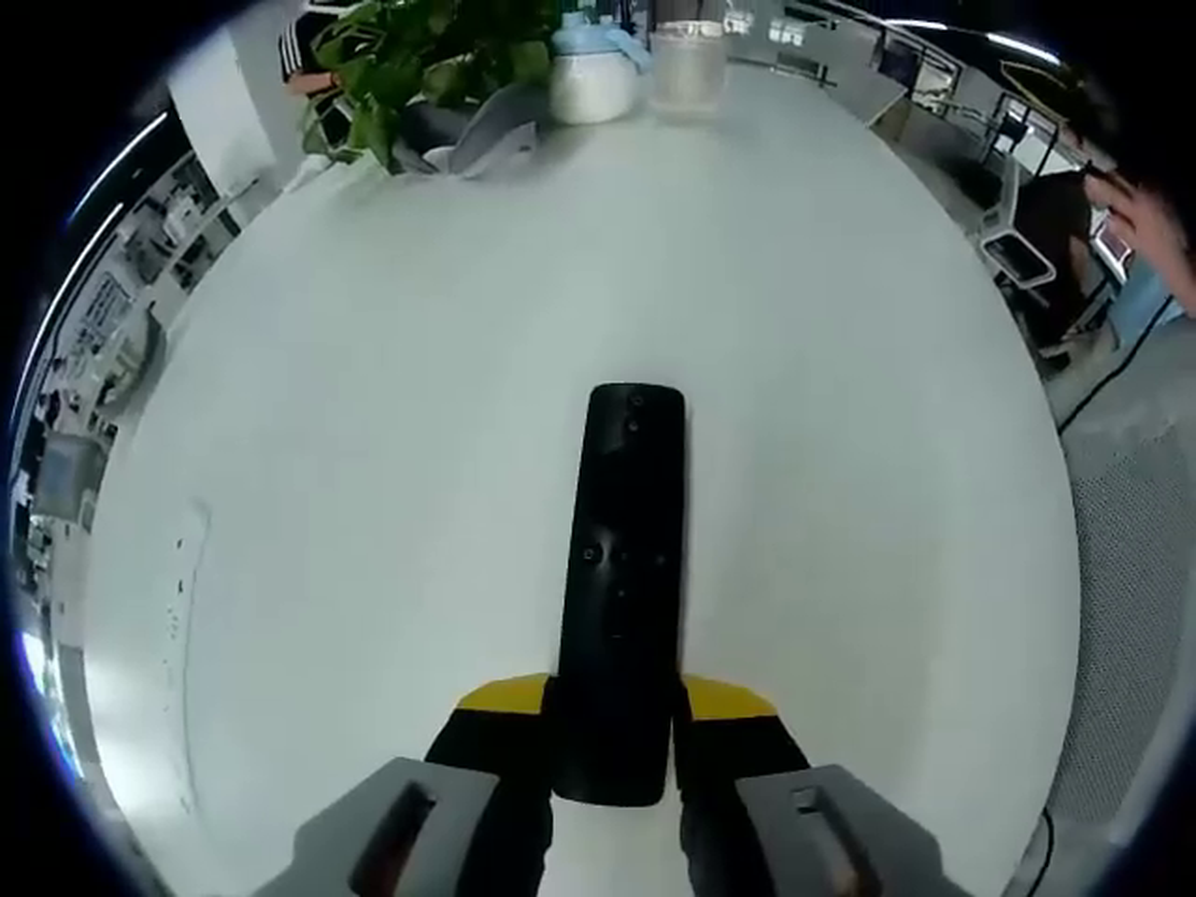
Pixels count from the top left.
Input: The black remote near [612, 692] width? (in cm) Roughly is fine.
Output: 3 centimeters.
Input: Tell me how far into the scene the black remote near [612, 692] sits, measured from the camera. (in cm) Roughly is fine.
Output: 10 centimeters.
